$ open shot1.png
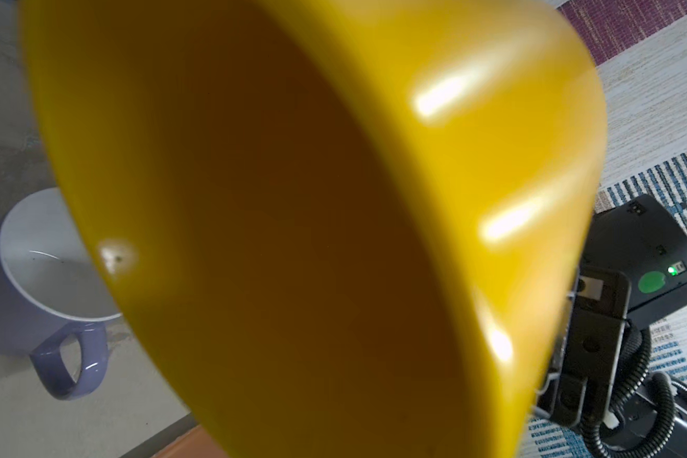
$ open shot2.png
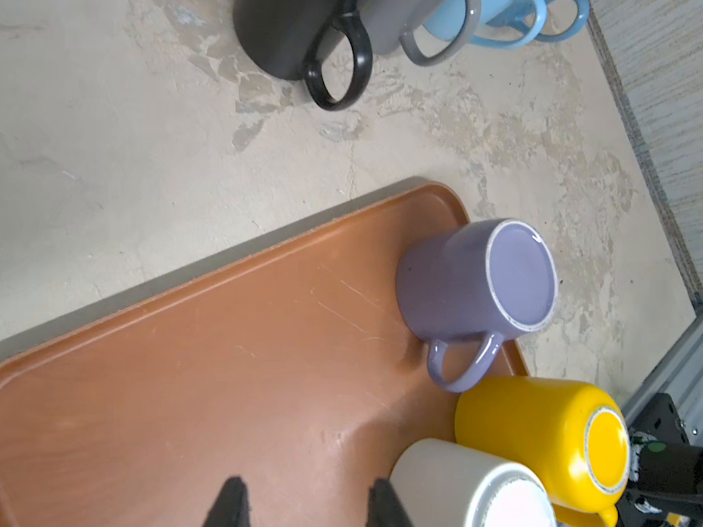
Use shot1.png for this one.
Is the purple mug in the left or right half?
left
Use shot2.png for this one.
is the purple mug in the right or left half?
right
